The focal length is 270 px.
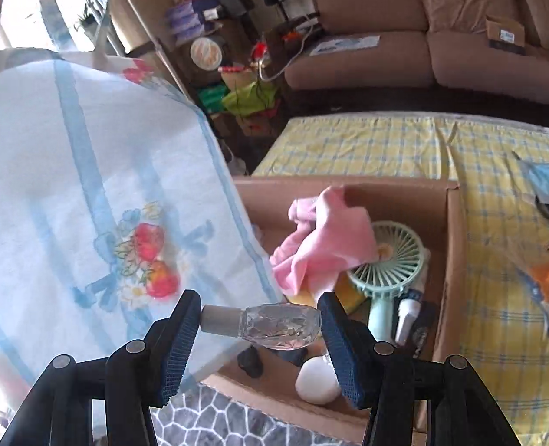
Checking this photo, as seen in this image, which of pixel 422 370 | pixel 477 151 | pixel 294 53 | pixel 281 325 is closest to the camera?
pixel 422 370

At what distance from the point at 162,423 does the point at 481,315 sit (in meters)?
0.383

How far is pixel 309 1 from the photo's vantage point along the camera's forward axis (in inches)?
48.95

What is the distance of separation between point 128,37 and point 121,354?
1.726 meters

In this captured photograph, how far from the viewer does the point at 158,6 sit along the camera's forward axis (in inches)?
47.95

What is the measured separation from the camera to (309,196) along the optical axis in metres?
0.306

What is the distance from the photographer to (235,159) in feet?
4.236

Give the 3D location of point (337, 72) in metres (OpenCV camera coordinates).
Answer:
(0.249, -0.575, 0.888)

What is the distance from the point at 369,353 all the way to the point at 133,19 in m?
1.779

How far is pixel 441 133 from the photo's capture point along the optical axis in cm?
39.4

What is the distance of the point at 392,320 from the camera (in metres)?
0.229

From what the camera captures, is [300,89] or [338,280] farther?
[300,89]

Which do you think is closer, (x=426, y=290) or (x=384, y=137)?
(x=426, y=290)

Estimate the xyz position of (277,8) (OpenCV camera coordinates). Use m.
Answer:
(0.046, -1.377, 1.316)

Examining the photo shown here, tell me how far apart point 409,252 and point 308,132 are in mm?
379

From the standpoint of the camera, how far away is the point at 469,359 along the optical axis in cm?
18.2

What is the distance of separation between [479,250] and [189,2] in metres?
1.899

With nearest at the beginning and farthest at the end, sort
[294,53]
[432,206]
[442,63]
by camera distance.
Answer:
1. [432,206]
2. [442,63]
3. [294,53]

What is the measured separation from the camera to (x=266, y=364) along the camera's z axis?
0.257 metres

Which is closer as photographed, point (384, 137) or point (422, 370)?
point (422, 370)

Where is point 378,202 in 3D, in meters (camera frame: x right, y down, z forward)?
(0.111, -0.021, 0.269)

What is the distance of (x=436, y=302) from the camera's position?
9.13 inches

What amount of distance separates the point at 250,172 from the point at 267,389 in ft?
3.840
